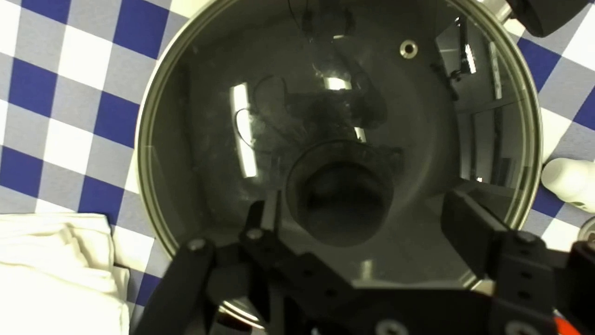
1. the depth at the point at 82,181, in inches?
13.2 inches.
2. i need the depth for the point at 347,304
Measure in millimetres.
81 millimetres.
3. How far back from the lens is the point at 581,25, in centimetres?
28.1 centimetres.
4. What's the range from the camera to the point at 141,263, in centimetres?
36.0 centimetres.
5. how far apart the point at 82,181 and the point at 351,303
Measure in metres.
0.339 metres.
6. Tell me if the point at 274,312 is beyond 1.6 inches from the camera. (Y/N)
Y.
